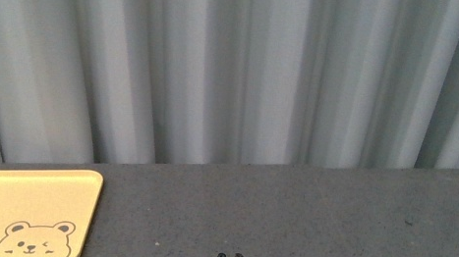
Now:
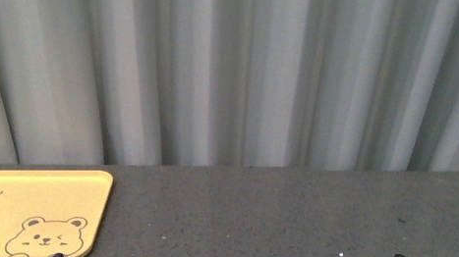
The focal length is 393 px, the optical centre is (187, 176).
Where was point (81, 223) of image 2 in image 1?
[68, 228]
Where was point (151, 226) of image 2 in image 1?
[144, 230]
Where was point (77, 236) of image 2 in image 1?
[64, 243]
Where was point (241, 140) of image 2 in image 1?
[238, 137]
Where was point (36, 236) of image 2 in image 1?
[20, 244]
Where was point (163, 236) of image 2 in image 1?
[156, 242]
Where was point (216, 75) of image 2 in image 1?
[212, 68]
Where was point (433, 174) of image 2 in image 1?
[440, 171]
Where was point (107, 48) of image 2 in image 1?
[95, 40]
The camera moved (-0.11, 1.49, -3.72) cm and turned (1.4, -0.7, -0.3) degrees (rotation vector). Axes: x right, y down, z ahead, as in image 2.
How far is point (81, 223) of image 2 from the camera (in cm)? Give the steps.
Same point in image 1: (68, 228)
Lens distortion: small
With the camera's turn undone = (68, 228) rotated by (-1.4, 0.7, 0.3) degrees = (73, 237)
Disparity in y = 237 - 223 = 14 px
Pixels from centre = 237 - 176 = 61 px
Depth = (focal length * move down - pixels from centre * move ahead) / disparity = (393 * 1.49 - 61 * (-3.72)) / 14 = (585.57 - (-226.92)) / 14 = 812.49 / 14 = 58.0 cm
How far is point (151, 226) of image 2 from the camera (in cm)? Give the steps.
Same point in image 1: (144, 230)
Lens distortion: small
With the camera's turn undone = (144, 230) rotated by (-1.4, 0.7, 0.3) degrees = (148, 240)
Disparity in y = 240 - 226 = 14 px
Pixels from centre = 240 - 176 = 64 px
Depth = (focal length * move down - pixels from centre * move ahead) / disparity = (393 * 1.49 - 64 * (-3.72)) / 14 = (585.57 - (-238.08)) / 14 = 823.65 / 14 = 58.8 cm
